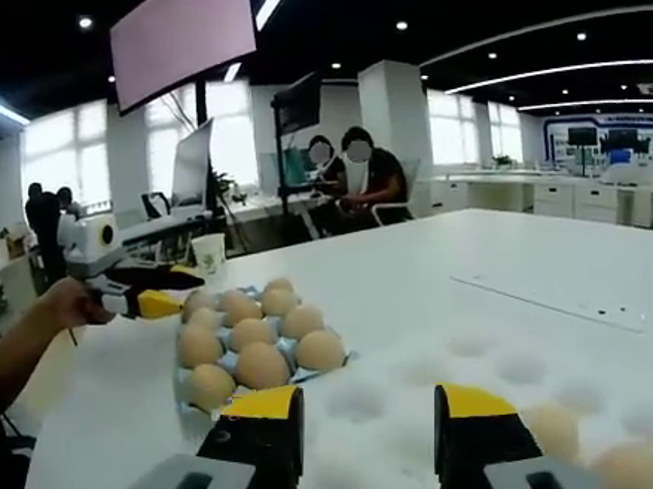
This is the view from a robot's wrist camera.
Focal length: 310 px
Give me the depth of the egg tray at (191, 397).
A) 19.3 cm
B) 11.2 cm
A) 19.3 cm
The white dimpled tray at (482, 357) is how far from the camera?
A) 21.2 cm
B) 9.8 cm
A) 21.2 cm
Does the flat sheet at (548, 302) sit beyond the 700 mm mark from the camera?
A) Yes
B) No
B) No
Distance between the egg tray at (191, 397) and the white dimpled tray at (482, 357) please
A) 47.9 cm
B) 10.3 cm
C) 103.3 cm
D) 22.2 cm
D) 22.2 cm
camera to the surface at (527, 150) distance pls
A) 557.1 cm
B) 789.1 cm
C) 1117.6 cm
A) 557.1 cm
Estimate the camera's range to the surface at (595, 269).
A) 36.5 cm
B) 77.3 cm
A) 36.5 cm
